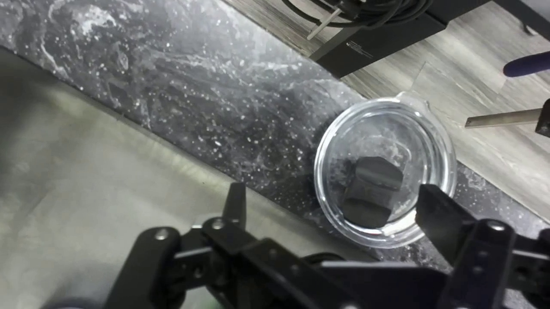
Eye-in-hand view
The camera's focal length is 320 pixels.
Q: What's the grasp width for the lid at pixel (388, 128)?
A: 8.6 cm
